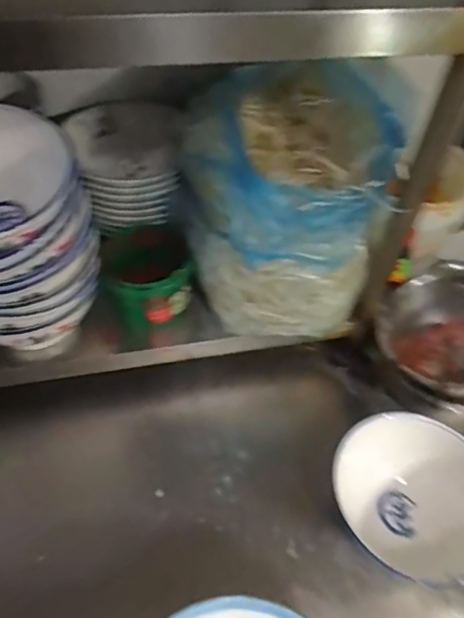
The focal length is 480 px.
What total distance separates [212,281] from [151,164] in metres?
0.311

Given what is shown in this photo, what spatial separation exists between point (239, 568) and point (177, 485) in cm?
15.3

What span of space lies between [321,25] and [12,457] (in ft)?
2.551

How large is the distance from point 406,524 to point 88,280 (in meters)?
0.537

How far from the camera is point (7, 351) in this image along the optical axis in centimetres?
71.3

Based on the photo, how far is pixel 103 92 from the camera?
85.7 centimetres

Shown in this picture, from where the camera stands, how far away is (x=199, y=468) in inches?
29.78

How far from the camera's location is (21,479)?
2.467ft

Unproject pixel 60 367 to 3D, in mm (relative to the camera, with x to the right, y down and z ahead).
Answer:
(-263, 90, 743)

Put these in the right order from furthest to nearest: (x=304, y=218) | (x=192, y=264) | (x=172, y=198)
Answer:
1. (x=172, y=198)
2. (x=192, y=264)
3. (x=304, y=218)

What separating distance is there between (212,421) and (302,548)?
0.256 m

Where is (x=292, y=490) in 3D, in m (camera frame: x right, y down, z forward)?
(0.083, 0.249, 0.665)

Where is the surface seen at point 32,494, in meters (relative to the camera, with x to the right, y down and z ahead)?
(-0.311, 0.289, 0.754)

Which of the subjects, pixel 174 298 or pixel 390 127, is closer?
pixel 390 127

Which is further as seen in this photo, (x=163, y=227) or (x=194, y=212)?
(x=163, y=227)

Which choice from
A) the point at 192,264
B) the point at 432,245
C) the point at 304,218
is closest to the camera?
the point at 304,218

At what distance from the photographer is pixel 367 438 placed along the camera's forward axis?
0.640 metres

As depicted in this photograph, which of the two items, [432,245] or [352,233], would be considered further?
[432,245]

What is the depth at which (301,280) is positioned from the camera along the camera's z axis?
673mm

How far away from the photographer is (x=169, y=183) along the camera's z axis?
0.752m

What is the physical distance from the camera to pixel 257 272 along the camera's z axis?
66.8 cm

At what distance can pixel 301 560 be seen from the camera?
2.081 feet

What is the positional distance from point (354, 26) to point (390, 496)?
25.82 inches
